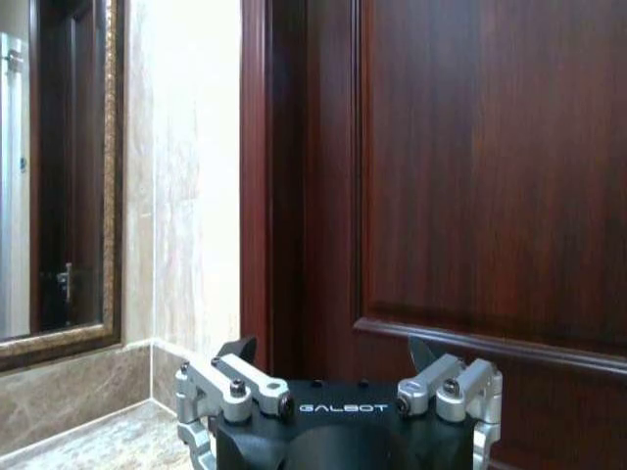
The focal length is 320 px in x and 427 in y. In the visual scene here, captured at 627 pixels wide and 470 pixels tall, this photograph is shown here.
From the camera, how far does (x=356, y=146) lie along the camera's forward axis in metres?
0.595

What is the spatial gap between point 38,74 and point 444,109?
1744 mm

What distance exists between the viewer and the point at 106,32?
73.6cm

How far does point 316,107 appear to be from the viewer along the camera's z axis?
2.126 ft

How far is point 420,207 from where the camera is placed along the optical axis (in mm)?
525

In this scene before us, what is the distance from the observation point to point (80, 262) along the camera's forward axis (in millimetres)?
1334

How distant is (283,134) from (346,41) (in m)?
0.181

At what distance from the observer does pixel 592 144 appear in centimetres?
39.5

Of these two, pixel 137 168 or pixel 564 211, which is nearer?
pixel 564 211

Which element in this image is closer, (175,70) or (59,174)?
(175,70)

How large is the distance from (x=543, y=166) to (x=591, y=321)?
0.160m

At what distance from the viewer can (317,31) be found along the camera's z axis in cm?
64.7

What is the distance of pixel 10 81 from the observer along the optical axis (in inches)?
66.10

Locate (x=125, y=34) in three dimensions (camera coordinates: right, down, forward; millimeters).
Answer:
(-478, -390, 786)

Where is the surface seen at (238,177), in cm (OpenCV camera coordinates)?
(-16.4, -10.1, 66.5)

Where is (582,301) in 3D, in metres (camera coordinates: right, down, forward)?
(0.339, 0.057, 0.400)

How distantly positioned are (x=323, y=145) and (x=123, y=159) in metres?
0.513

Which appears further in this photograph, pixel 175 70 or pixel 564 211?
pixel 175 70

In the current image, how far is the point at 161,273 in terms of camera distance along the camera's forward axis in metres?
0.835

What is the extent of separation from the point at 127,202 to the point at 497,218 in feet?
2.696

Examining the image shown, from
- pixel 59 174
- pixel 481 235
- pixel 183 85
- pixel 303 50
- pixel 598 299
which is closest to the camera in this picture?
pixel 598 299

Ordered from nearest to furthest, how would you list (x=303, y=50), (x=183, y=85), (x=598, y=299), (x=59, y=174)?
1. (x=598, y=299)
2. (x=303, y=50)
3. (x=183, y=85)
4. (x=59, y=174)

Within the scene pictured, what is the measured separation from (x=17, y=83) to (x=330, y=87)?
1.948 m
